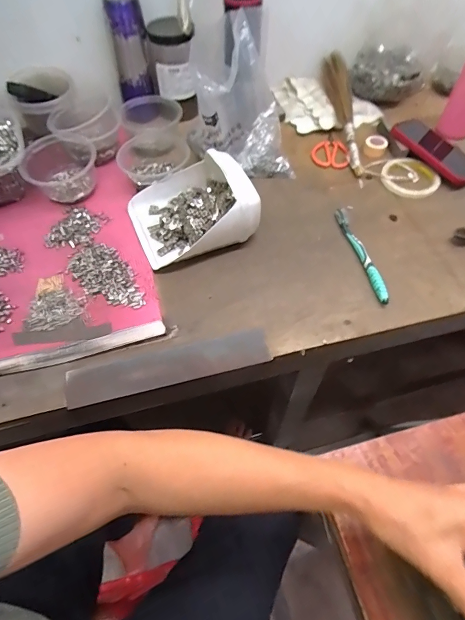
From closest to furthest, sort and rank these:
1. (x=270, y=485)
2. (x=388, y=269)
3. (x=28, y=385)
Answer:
(x=270, y=485)
(x=28, y=385)
(x=388, y=269)

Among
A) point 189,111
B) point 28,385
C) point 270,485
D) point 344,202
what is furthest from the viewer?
point 189,111

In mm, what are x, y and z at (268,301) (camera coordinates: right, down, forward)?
(49, -11, 519)

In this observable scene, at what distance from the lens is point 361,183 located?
655mm

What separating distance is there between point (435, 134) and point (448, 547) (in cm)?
74.7

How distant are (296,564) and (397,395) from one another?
488 mm

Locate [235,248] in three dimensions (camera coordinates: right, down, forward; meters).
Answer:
(0.004, -0.093, 0.573)

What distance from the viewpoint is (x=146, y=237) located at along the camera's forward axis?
1.857ft

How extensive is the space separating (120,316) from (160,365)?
87 mm

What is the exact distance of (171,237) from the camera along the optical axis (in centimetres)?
56.0

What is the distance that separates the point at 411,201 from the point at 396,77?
27.2 cm

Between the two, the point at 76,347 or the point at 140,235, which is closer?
the point at 76,347

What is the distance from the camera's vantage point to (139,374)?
459 mm

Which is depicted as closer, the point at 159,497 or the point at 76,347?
the point at 159,497

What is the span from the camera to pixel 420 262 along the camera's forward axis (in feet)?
1.84

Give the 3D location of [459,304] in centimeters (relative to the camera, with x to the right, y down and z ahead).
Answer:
(31.1, -0.7, 52.1)

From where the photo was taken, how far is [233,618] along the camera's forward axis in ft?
1.43

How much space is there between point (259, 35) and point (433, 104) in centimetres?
40.1

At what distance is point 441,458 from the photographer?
449 millimetres

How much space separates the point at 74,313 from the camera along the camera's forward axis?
1.626ft

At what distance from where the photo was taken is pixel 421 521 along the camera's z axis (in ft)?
0.94

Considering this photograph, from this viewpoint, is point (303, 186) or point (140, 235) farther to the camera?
point (303, 186)

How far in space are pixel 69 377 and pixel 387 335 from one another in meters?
0.41
